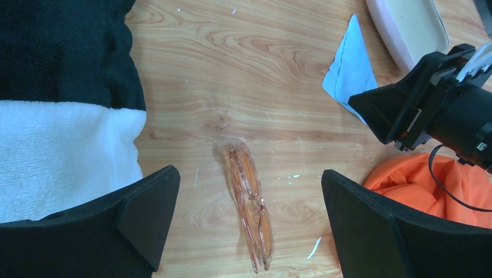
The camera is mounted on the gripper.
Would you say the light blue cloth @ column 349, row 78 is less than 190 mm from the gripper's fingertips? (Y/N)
N
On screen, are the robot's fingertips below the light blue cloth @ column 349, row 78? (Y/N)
Y
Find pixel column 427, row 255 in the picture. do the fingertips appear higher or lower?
higher
